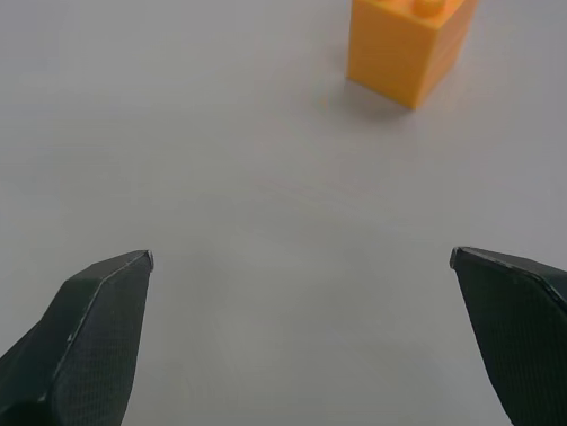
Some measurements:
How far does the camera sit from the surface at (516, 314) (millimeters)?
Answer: 79 mm
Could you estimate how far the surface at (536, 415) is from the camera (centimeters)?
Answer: 7.2 cm
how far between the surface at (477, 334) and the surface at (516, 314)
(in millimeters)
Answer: 15 mm
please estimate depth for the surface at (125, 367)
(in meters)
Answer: 0.078 m
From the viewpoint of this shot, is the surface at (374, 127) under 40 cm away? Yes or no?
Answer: Yes
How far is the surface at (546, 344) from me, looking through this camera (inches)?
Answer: 2.8 in
